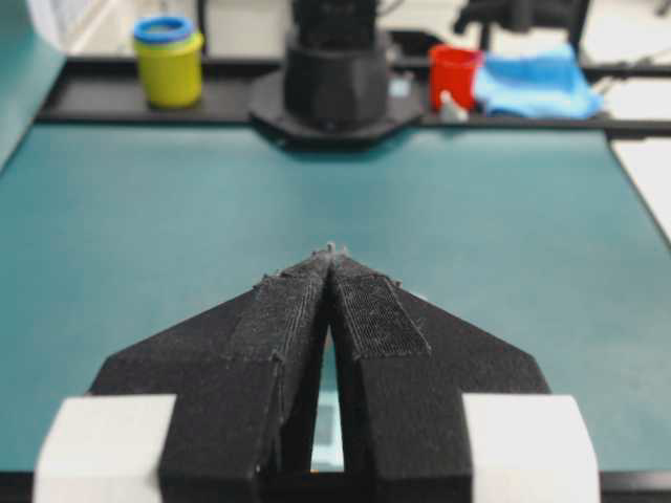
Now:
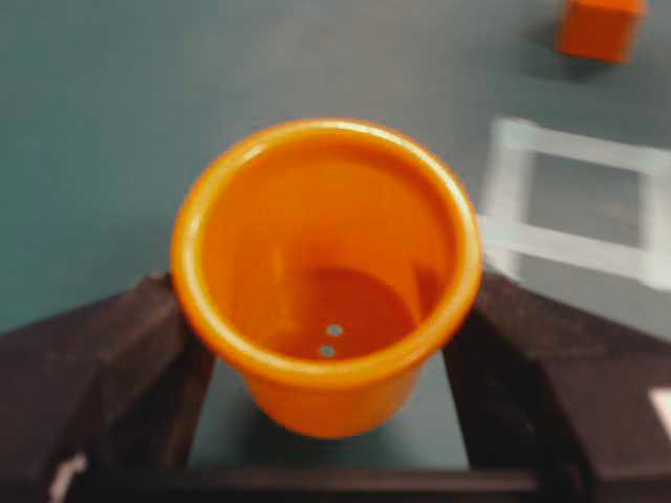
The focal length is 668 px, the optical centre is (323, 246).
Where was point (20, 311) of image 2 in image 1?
out of view
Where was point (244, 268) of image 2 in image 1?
out of view
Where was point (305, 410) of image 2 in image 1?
out of view
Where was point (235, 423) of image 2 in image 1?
out of view
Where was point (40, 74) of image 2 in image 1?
out of view
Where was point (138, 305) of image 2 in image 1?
on the gripper
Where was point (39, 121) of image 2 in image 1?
out of view
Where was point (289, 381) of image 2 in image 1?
out of view
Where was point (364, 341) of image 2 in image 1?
out of view
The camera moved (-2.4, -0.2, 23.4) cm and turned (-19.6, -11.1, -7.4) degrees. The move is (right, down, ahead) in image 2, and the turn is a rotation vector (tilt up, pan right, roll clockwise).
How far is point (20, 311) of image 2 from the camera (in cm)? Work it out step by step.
Same point in image 1: out of view, so can't triangulate
Estimated depth ≈ 19.7 cm
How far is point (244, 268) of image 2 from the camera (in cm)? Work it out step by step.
Same point in image 1: out of view, so can't triangulate
Estimated depth ≈ 14.8 cm
